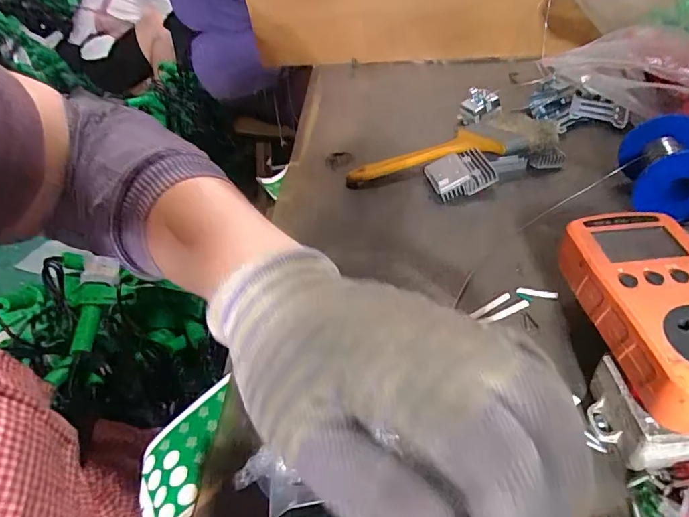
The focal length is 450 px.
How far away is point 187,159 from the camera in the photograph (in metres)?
0.272

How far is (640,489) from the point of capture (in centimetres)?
20.6

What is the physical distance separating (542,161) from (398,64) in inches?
12.06

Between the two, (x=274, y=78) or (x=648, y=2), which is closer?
(x=648, y=2)

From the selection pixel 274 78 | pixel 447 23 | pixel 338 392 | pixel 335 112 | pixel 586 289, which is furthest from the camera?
pixel 274 78

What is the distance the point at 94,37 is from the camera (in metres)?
1.866

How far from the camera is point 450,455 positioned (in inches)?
4.70

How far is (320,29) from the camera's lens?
687mm

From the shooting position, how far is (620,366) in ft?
0.709

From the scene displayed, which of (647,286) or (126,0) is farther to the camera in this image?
(126,0)

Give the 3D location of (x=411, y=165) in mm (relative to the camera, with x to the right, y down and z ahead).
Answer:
(65, -89, 423)

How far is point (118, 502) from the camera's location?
320 mm

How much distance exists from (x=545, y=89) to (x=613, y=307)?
398 mm

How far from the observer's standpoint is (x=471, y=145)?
0.419 m

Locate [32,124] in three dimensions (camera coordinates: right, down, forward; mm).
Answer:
(-159, -69, 246)

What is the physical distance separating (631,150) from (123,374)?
2.895 ft

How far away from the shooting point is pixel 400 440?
0.125 metres

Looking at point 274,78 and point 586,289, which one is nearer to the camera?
point 586,289

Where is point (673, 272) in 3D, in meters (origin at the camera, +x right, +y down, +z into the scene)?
(0.174, 0.008, 0.222)

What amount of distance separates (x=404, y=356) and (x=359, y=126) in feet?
1.420

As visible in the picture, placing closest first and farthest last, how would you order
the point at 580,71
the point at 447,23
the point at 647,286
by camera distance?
the point at 647,286, the point at 580,71, the point at 447,23

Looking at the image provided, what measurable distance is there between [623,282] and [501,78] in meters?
0.530

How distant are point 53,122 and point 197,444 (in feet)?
0.655
